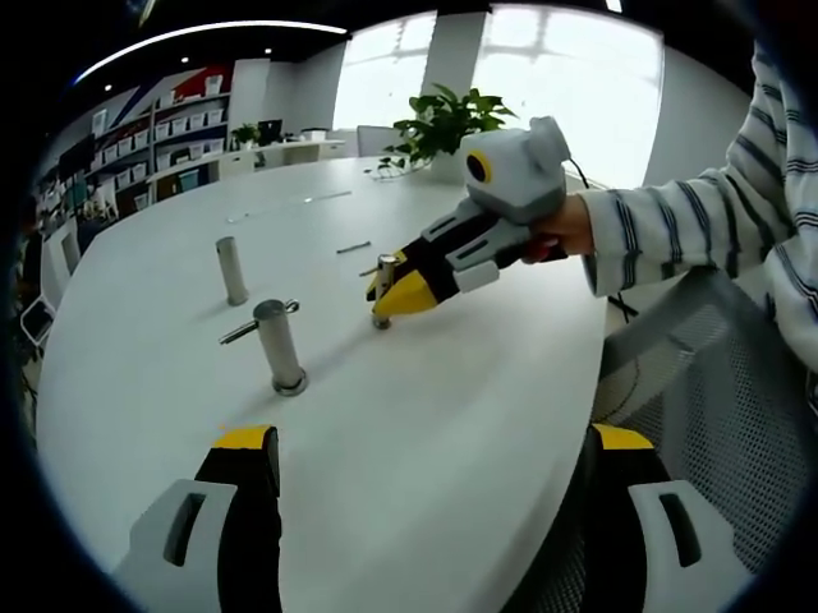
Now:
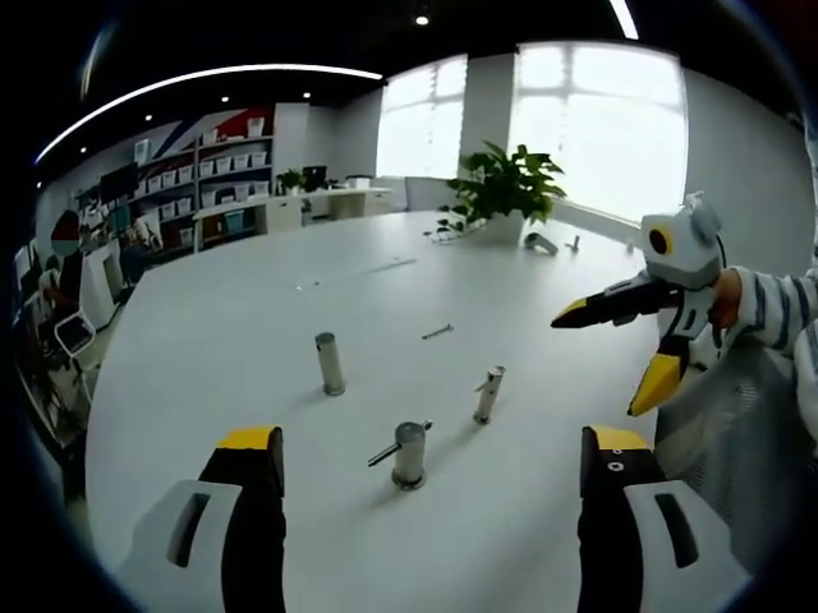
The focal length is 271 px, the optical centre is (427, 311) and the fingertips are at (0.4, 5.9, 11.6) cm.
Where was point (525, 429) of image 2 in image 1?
[433, 338]
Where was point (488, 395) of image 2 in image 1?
[381, 288]
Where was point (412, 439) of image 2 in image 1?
[270, 317]
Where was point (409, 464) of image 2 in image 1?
[283, 364]
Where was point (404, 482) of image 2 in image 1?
[282, 386]
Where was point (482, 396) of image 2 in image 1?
[375, 289]
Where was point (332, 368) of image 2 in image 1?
[232, 272]
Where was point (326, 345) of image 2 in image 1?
[225, 247]
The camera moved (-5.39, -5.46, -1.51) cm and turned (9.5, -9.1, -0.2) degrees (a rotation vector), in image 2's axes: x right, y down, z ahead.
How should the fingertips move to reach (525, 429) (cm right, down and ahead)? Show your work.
Same point in image 1: (433, 338)
Lens distortion: too large to triangulate
Estimated depth ≈ 23.1 cm
Right of the camera ≈ 9.5 cm
Down from the camera ≈ 11.4 cm
From the fingertips = (right, down, depth) − fingertips = (9.5, 11.4, 23.1) − (0.4, 5.9, 11.6) = (9.1, 5.5, 11.5) cm
Between the fingers? no
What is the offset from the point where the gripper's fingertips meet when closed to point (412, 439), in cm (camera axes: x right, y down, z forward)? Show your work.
Same point in image 1: (270, 317)
Lens distortion: too large to triangulate
Estimated depth ≈ 15.0 cm
Right of the camera ≈ -0.9 cm
Down from the camera ≈ 7.8 cm
From the fingertips = (right, down, depth) − fingertips = (-0.9, 7.8, 15.0) − (0.4, 5.9, 11.6) = (-1.3, 1.9, 3.4) cm
Between the fingers? no
